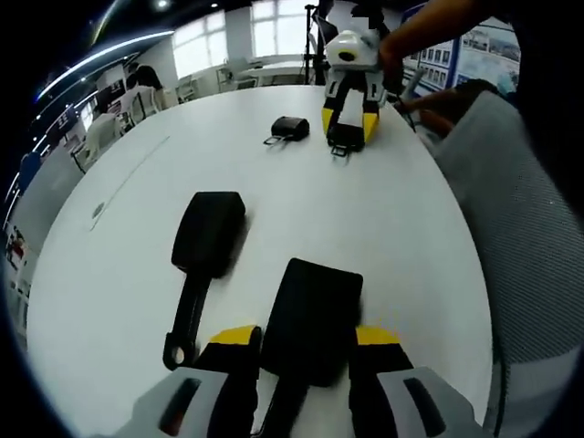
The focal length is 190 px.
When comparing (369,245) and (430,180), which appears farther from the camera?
(430,180)

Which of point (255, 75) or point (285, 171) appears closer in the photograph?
point (285, 171)

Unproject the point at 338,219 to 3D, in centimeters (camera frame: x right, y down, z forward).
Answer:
(3.5, -1.3, 17.4)

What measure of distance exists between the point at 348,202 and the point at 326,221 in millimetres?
35

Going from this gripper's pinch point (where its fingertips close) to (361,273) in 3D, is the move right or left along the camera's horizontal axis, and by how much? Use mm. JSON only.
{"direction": "right", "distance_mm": 44}

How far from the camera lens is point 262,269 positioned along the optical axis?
0.482ft

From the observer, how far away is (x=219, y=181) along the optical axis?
0.214 m

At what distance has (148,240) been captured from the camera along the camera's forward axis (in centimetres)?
16.6

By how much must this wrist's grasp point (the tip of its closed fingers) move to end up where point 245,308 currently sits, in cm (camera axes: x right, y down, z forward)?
(-4.4, -0.4, 1.3)

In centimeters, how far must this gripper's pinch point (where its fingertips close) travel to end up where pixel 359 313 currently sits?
4.0

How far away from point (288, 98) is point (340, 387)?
57.4 cm

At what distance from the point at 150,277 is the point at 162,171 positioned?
0.648 ft

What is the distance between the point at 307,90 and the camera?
485 mm

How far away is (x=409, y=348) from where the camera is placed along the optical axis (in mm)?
105

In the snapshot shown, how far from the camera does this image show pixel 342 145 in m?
0.243

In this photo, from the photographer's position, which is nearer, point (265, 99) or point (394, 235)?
point (394, 235)

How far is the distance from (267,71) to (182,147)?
1.770 meters

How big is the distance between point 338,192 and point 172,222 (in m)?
0.184

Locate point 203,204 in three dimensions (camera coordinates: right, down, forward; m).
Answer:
(-0.082, -0.024, 0.149)

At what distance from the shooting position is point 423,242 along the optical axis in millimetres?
156

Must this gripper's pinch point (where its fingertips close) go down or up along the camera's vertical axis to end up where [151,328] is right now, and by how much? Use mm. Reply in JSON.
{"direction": "down", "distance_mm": 23}

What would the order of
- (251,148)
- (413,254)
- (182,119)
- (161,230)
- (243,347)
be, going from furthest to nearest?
(182,119), (251,148), (161,230), (413,254), (243,347)

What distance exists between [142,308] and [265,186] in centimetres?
18.0

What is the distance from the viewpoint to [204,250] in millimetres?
130

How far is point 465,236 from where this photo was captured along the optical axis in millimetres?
158

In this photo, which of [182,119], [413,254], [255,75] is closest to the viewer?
[413,254]

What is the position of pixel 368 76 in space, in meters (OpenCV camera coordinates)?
(0.105, -0.242, 0.210)
